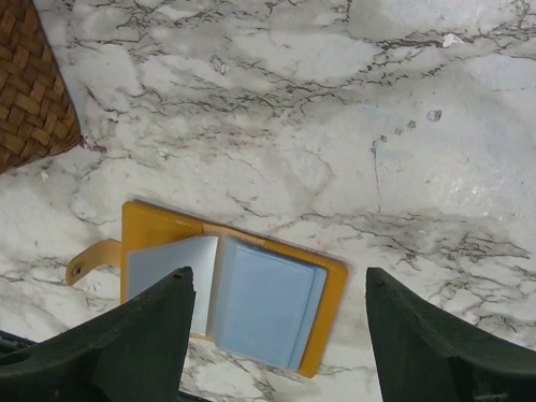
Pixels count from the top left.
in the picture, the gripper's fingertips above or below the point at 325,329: above
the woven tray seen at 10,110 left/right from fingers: 15.0 centimetres left
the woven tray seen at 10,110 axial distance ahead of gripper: 11.4 centimetres
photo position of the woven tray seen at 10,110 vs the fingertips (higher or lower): higher
